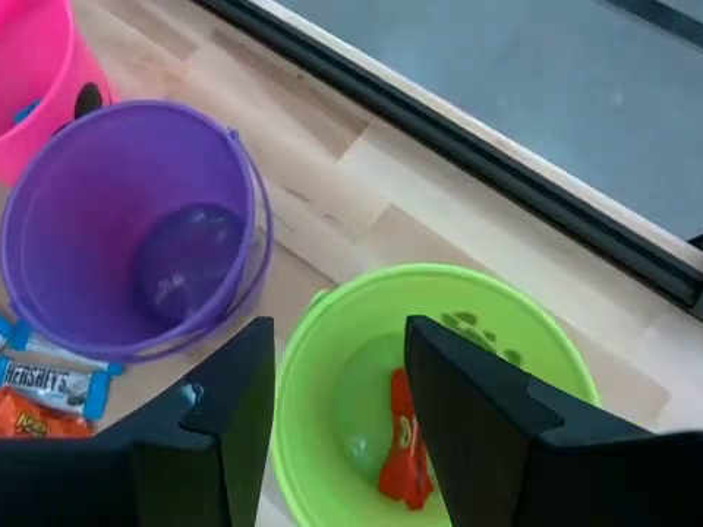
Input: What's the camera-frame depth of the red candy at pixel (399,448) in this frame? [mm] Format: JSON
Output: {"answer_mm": 308}
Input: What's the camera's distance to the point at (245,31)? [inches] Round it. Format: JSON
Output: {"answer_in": 16}
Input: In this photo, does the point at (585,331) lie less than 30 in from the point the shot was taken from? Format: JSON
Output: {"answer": true}
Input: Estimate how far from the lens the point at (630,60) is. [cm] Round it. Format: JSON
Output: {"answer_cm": 134}
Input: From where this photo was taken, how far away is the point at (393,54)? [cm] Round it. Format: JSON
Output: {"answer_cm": 137}
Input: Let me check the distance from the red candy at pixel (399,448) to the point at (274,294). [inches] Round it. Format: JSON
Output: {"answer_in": 5}
